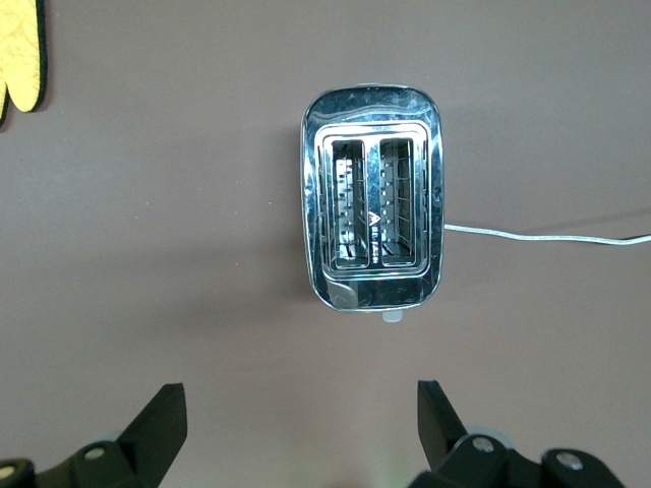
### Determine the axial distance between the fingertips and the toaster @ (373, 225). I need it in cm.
28.1

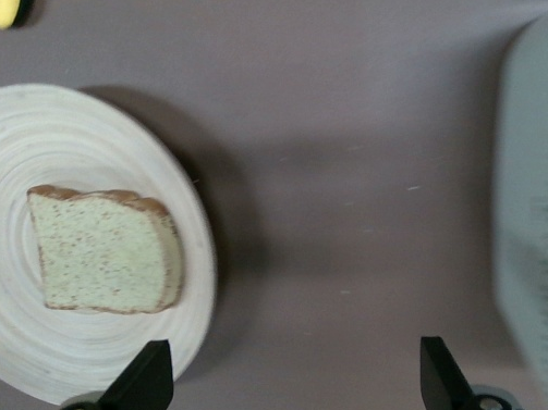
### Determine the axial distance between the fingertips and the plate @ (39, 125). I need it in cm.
20.9

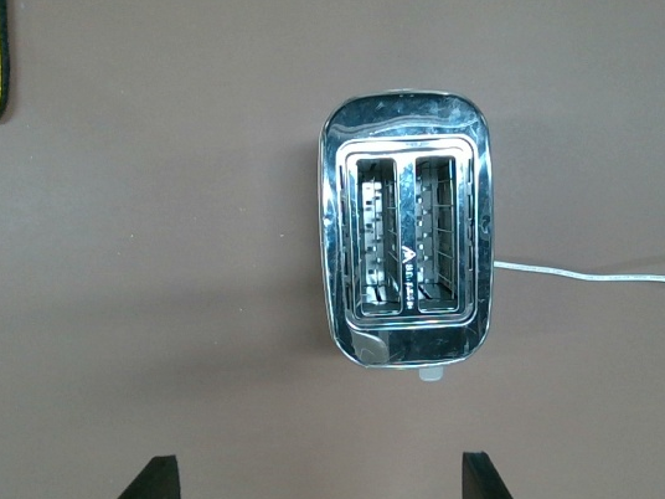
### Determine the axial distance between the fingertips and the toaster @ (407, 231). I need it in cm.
27.7

